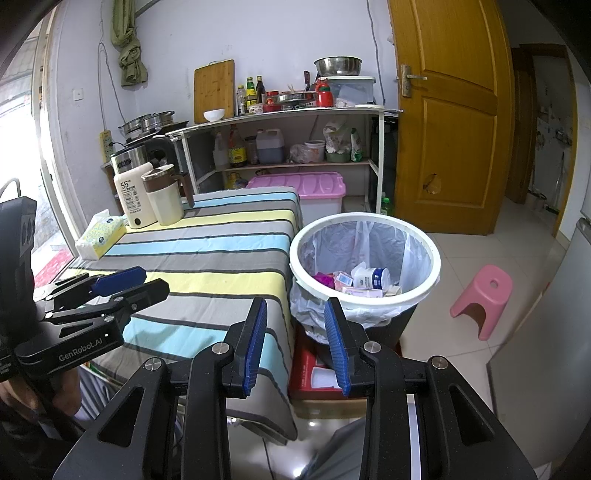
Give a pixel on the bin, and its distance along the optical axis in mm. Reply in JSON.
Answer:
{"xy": [436, 259], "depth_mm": 299}

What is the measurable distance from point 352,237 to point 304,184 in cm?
77.8

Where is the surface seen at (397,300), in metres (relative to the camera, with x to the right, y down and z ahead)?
(0.123, 0.062, 0.246)

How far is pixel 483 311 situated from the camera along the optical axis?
726 mm

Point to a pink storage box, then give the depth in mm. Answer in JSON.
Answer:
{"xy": [307, 192], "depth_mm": 1061}

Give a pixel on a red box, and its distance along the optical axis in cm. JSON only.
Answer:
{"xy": [314, 369], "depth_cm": 44.1}

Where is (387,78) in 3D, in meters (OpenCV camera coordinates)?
(0.587, -1.064, 1.040)

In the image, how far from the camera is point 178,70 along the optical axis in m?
1.125

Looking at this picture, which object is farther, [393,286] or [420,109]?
[420,109]

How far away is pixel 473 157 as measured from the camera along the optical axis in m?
0.924

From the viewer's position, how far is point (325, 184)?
44.77 inches

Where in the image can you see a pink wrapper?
(325, 278)

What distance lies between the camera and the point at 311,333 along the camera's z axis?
33.5 centimetres

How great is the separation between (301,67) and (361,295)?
1418 mm

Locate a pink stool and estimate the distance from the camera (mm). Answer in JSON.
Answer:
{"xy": [484, 299], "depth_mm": 598}

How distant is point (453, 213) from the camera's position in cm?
114.0

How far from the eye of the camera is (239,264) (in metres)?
0.348

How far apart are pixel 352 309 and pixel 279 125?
53.66 inches

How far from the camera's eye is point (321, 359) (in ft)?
1.487

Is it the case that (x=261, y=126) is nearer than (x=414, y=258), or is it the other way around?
(x=414, y=258)

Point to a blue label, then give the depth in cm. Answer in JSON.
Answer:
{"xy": [375, 277], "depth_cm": 40.7}

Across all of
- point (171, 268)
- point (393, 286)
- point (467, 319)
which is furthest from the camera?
point (467, 319)

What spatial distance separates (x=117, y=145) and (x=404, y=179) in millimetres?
1929
